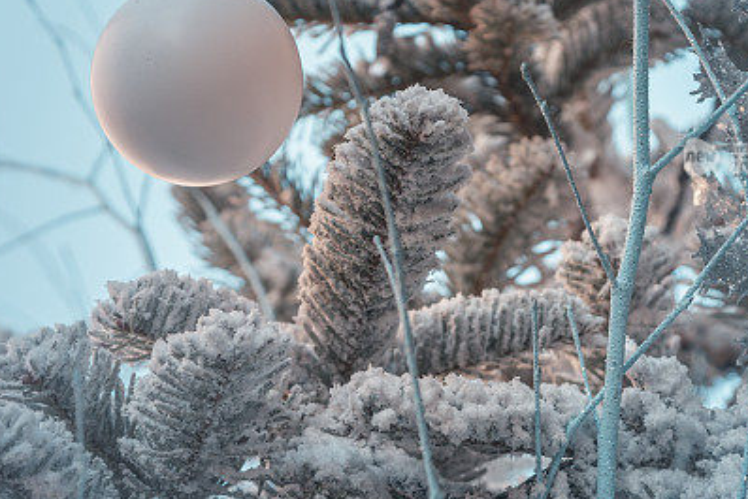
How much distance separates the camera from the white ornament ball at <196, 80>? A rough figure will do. 53 centimetres
